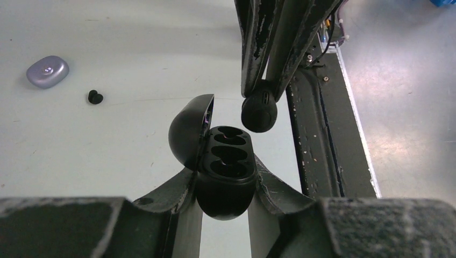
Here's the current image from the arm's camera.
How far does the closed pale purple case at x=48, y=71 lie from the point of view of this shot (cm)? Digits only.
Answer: 38.9
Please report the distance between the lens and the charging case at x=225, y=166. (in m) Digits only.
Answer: 0.101
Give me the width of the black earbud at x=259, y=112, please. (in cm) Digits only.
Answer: 1.6
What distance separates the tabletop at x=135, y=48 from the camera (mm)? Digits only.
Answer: 456
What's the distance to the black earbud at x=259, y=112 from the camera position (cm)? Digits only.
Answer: 10.2
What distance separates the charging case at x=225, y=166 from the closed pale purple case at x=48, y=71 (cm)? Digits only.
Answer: 43.7
